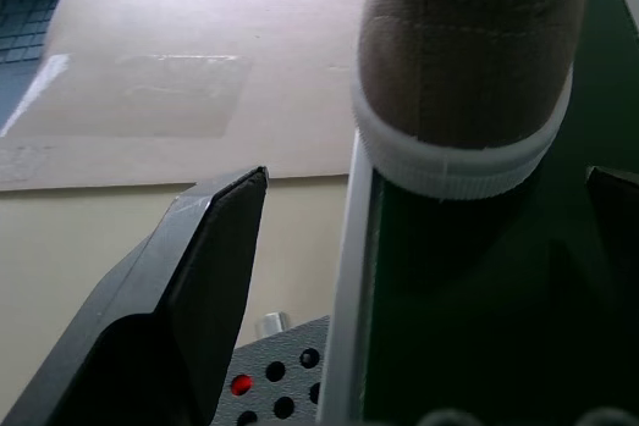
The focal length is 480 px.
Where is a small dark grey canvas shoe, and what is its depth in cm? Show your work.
Pixel: (474, 9)
Opposite edges: (365, 5), (576, 42)
Span in pixels = sqrt((576 - 365)**2 + (42 - 5)**2) = 214 px
Real span ~ 3.9 cm
Depth = focal length * real span / span in pixels = 480 * 3.9 / 214 = 8.7 cm
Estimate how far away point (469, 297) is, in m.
0.098
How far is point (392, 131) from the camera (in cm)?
10.1
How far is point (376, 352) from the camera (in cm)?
9.2
